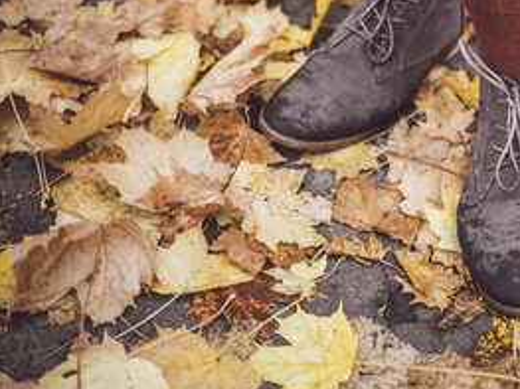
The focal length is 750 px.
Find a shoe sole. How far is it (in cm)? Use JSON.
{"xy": [345, 139], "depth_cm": 72.8}
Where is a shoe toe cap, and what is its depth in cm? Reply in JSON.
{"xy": [519, 259], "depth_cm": 61.3}
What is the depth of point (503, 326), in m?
0.618
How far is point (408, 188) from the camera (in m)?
0.698
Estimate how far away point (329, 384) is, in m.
0.577
